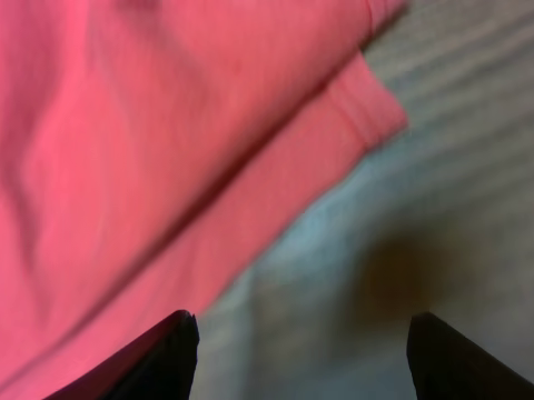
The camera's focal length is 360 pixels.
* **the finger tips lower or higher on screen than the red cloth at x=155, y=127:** lower
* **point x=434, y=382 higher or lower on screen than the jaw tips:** lower
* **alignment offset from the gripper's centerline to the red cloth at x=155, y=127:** 0.059 metres to the left, then 0.037 metres up
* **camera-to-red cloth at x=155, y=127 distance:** 0.143 metres
